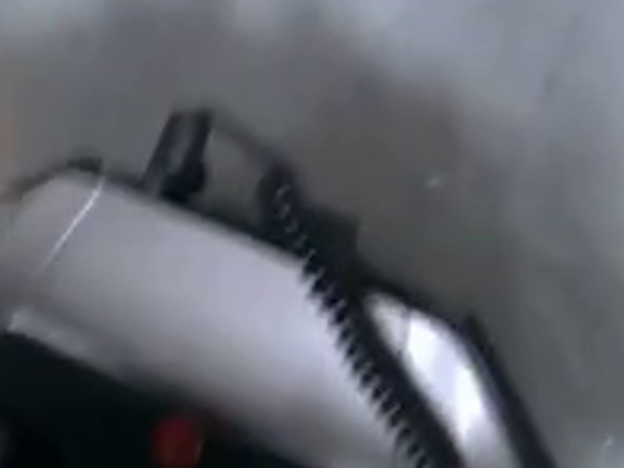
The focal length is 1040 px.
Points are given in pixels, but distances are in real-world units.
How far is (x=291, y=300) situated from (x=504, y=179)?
0.891 feet

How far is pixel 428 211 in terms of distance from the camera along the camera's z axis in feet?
2.55

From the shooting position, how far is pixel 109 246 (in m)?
0.57

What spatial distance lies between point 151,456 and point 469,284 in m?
0.29

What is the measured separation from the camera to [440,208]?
2.541ft

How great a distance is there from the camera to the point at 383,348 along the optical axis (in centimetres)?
52.8

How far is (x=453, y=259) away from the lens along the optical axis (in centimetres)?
77.7

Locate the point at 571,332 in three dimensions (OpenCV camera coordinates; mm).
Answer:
(180, 69, 762)

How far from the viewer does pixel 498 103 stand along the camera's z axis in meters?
0.76

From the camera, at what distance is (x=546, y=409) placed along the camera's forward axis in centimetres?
77.1

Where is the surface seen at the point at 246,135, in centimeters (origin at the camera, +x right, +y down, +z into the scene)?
(-5.2, -7.6, 80.1)

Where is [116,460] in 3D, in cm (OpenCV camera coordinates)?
(-11.4, 13.0, 59.3)

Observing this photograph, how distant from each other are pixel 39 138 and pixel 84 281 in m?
0.30

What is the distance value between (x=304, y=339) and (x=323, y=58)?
0.976 ft

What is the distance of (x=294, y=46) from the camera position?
2.576 ft

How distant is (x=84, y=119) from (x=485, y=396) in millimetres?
435

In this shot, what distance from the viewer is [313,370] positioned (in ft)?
1.81
